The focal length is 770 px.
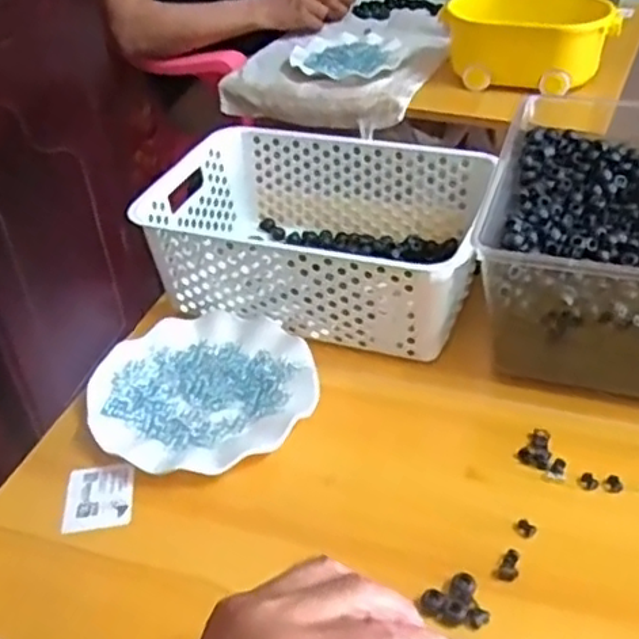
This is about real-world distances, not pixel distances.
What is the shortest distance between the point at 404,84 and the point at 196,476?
758 mm

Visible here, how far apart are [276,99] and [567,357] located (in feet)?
2.243

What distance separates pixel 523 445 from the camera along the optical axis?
0.594 meters

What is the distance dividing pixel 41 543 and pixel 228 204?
421mm

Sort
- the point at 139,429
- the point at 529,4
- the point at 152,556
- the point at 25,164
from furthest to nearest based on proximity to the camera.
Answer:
the point at 529,4 → the point at 25,164 → the point at 139,429 → the point at 152,556

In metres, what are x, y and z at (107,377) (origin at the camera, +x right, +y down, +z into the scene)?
(-0.180, 0.049, 0.659)

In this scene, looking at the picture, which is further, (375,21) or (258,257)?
(375,21)

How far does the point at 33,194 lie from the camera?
1.002 m

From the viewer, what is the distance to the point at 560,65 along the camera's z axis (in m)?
1.058

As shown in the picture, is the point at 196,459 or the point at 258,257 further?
the point at 258,257

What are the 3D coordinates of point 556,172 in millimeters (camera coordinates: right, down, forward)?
(223, -138, 719)

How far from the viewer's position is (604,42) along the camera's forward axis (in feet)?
3.543

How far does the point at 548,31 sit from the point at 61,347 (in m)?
0.809

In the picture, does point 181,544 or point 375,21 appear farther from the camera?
point 375,21

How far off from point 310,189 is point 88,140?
1.442ft

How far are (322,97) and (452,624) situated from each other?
857 mm

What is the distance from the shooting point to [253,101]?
3.904 feet

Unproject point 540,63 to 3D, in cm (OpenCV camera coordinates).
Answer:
(30.6, -35.5, 105.7)

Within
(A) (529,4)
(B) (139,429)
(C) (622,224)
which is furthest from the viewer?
(A) (529,4)

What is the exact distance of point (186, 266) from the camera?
70.3 centimetres

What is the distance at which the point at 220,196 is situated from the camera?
83.9 centimetres

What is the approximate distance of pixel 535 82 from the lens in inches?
42.30

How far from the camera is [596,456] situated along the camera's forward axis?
58.2cm
